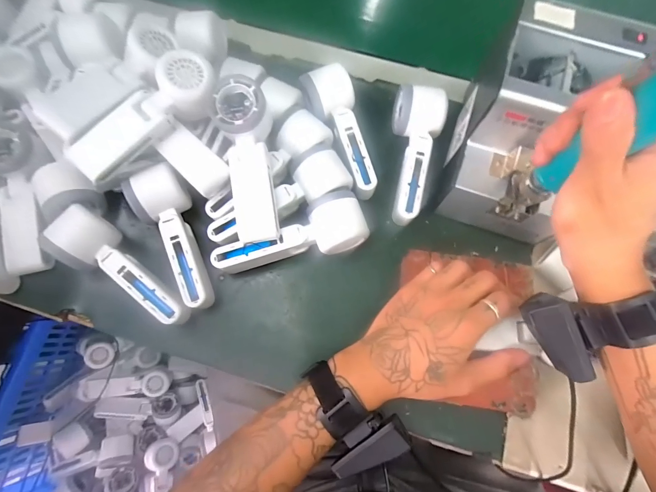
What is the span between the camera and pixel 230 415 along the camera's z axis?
18.83 inches

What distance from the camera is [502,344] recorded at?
317mm

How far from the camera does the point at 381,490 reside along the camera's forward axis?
0.444 m

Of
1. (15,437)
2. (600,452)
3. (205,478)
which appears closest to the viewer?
(205,478)

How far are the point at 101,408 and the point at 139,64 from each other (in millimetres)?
660

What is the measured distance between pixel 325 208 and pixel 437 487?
15.89 inches

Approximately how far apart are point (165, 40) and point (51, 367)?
27.61 inches

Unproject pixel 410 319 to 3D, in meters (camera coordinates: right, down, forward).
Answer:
(0.072, 0.065, 0.302)

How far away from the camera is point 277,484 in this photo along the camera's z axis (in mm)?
275

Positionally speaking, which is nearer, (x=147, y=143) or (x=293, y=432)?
(x=293, y=432)

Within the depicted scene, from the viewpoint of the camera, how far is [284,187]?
372mm

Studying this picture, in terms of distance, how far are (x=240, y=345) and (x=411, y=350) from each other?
0.183 m

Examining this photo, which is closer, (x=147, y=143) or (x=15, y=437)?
(x=147, y=143)

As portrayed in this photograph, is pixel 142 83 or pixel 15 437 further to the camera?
pixel 15 437

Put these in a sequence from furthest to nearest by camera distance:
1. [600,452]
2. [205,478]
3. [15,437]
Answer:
1. [15,437]
2. [600,452]
3. [205,478]

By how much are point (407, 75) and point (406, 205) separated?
0.705 feet

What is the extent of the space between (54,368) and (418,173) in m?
0.825

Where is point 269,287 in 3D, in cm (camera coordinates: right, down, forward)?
(-6.7, 4.7, 38.9)

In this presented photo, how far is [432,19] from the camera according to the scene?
153.2 cm

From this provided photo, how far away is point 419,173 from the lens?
1.256 ft

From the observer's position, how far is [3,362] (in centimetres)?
61.1

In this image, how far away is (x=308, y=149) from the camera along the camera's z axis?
0.393 meters

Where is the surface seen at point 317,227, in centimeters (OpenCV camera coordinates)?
(-1.1, -1.9, 36.8)
